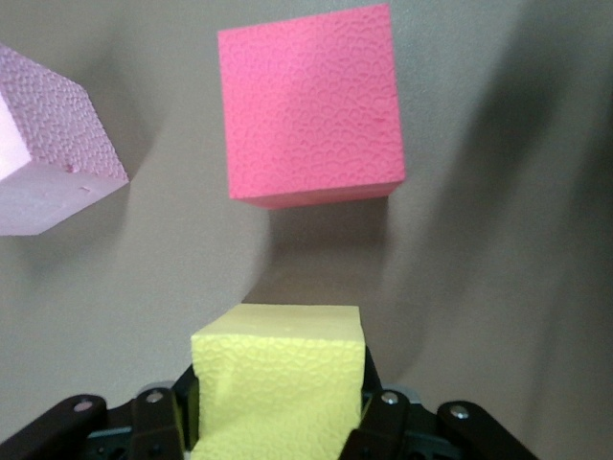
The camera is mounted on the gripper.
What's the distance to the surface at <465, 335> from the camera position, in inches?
Looks like 6.9 in.
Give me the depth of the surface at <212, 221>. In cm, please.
Roughly 19.1 cm from the viewpoint.
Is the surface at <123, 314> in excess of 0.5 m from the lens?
no
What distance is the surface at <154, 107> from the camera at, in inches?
Looks like 7.7 in.
